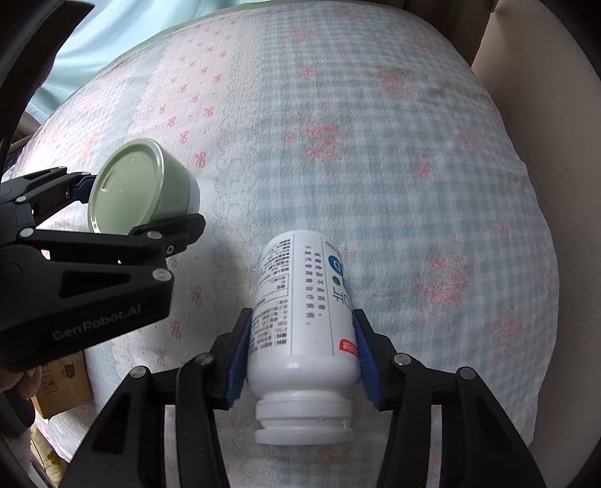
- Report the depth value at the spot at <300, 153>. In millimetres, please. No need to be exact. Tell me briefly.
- Estimated at 176 millimeters.
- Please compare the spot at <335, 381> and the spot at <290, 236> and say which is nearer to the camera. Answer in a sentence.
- The spot at <335, 381> is closer to the camera.
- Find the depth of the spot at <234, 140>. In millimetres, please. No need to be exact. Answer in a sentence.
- It's about 183 millimeters away.
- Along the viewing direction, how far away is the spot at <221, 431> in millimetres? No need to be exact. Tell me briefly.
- About 153 millimeters.
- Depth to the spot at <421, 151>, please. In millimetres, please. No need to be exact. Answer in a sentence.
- It's about 168 millimeters away.
